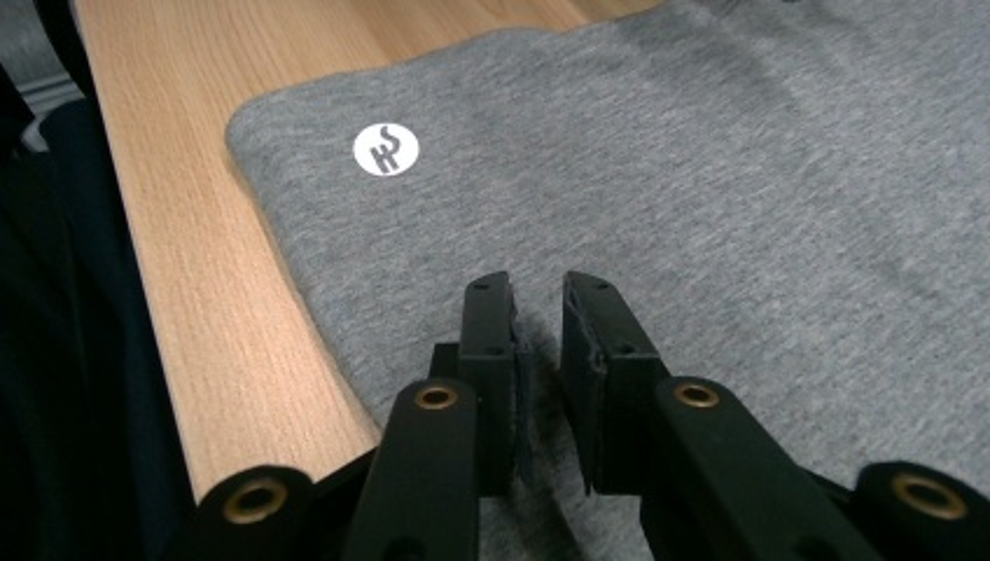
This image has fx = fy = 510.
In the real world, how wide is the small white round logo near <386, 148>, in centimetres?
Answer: 2.1 cm.
